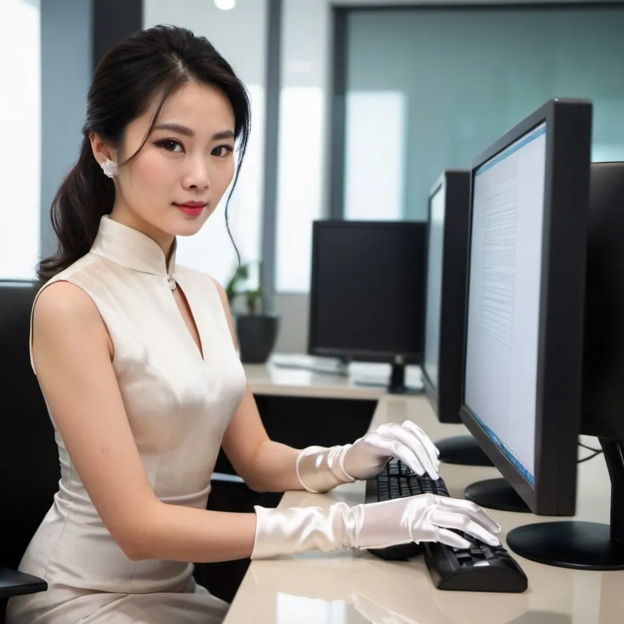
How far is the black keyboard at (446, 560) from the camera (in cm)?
76.1
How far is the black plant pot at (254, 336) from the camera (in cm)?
246.3
